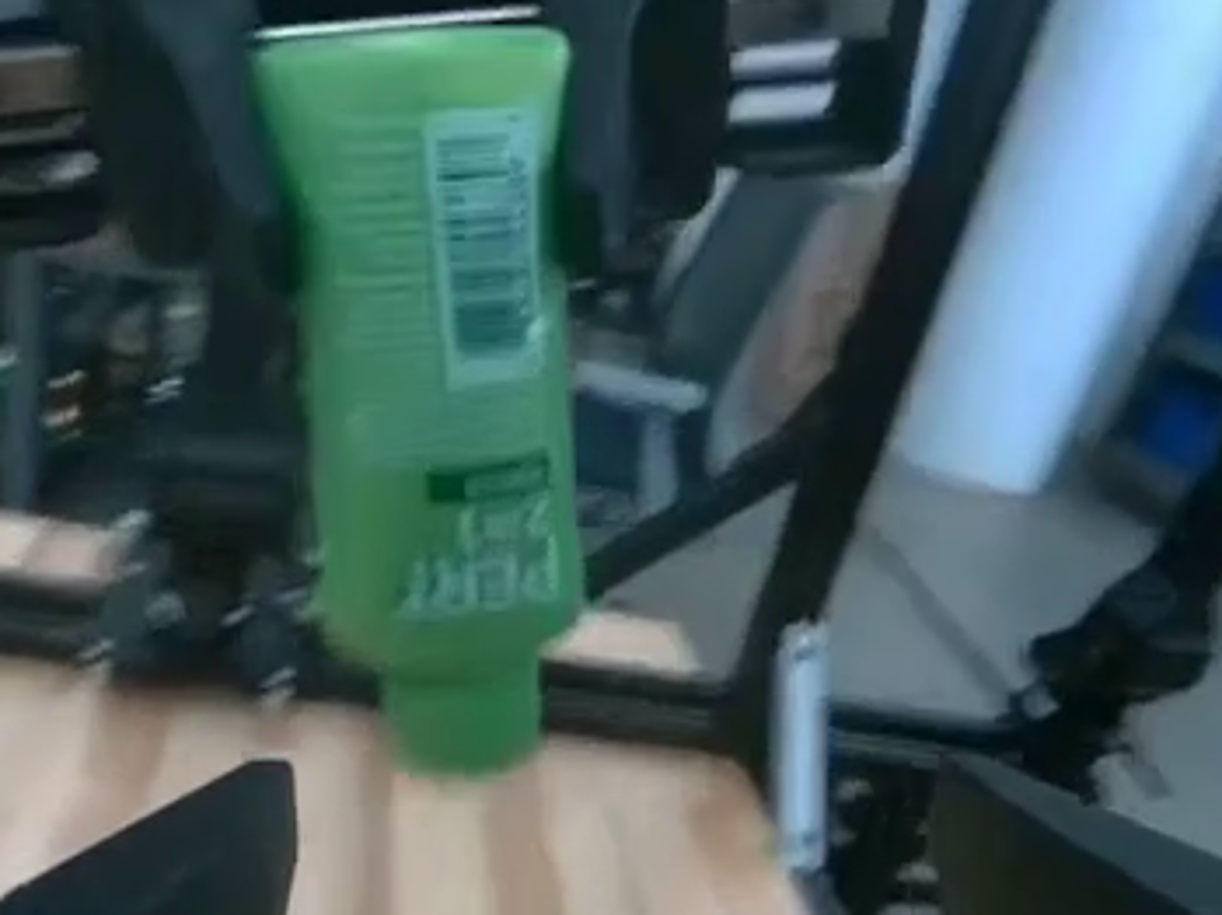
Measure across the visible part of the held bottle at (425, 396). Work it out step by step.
Real size ≈ 3.3 cm
Edge pixels: (305, 399), (570, 393)
Apparent size = √((570 − 305)² + (399 − 393)²) = 265 px
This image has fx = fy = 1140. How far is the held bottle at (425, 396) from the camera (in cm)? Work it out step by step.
Depth = focal length × real size / apparent size = 1140 × 3.3 / 265 = 14.2 cm
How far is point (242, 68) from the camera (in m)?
0.16
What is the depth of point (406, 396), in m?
0.14
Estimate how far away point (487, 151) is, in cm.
13.1
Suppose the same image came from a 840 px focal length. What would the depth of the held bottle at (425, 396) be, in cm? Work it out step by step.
Depth = focal length × real size / apparent size = 840 × 3.3 / 265 = 10.5 cm
